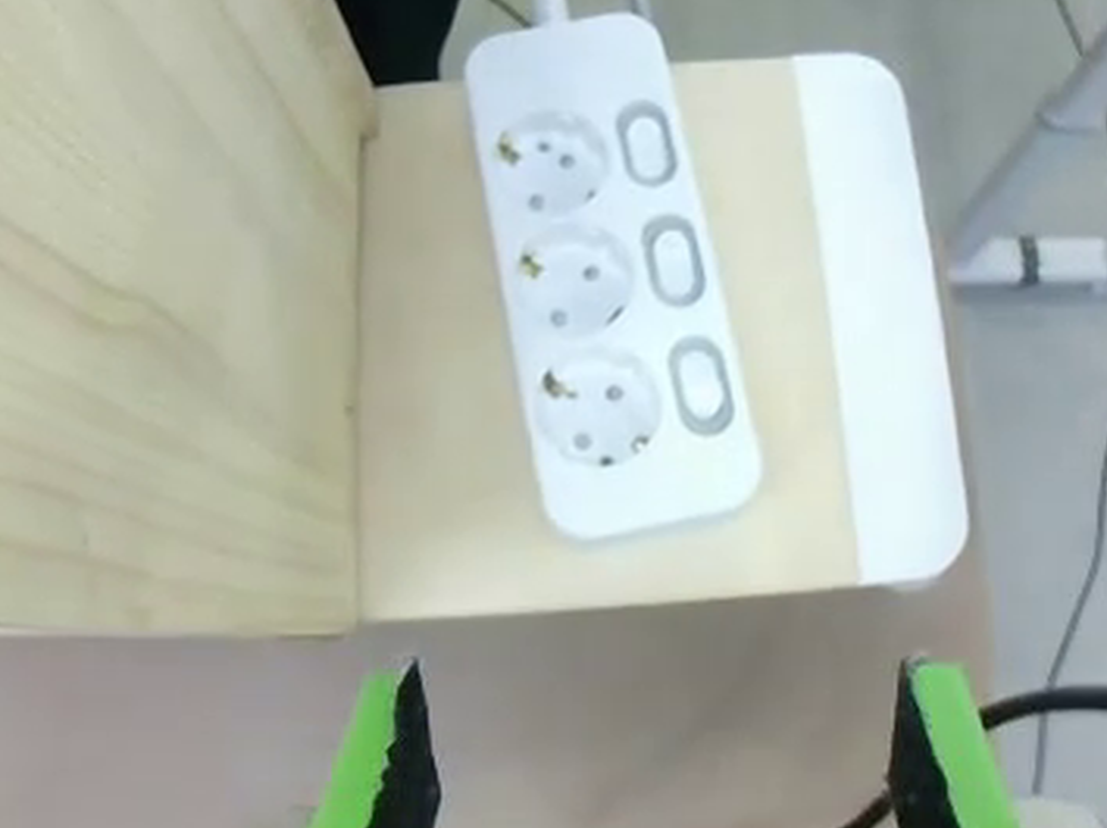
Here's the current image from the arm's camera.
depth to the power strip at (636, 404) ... 34.5 centimeters.
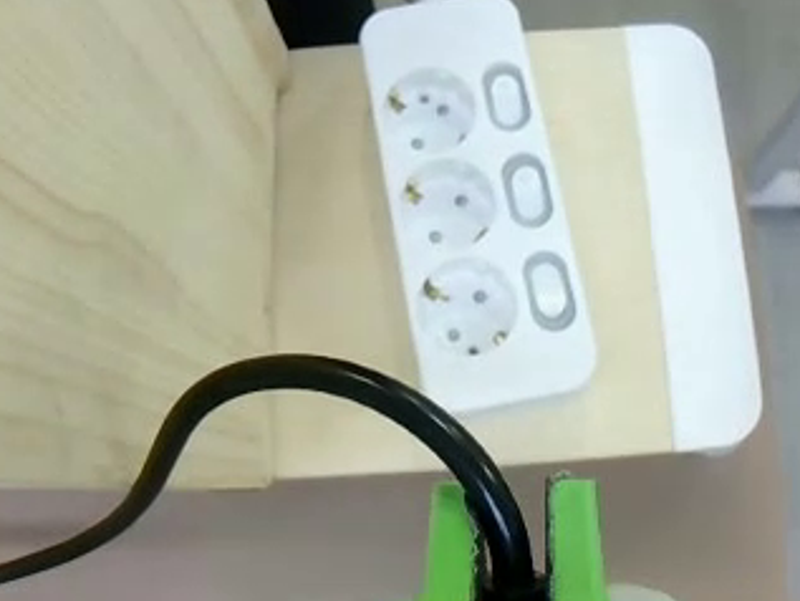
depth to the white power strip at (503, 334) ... 34.6 centimeters.
